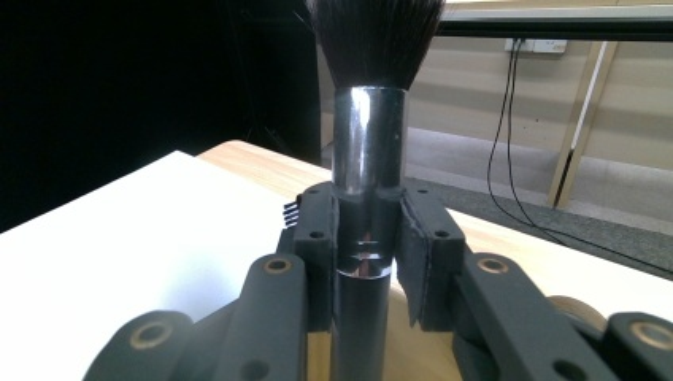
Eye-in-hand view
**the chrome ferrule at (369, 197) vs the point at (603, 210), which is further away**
the point at (603, 210)

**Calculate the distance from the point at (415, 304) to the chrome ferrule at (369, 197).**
about 28 millimetres

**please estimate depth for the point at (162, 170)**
about 494 millimetres

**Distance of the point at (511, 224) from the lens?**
about 1294 millimetres

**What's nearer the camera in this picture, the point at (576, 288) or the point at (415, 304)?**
the point at (415, 304)

